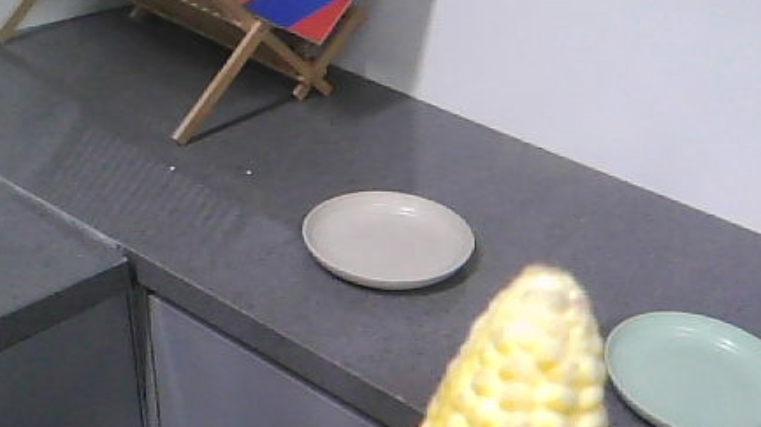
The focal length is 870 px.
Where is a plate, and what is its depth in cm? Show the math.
Location: (382, 239)
Endpoints: (304, 239), (473, 239)
Size in the image = 473 - 304 = 169 px
Physical size: about 19.5 cm
Distance = focal length * physical size / size in the image = 870 * 19.5 / 169 = 100.4 cm
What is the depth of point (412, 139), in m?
1.255
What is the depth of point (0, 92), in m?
1.179
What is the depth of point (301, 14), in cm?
114.7
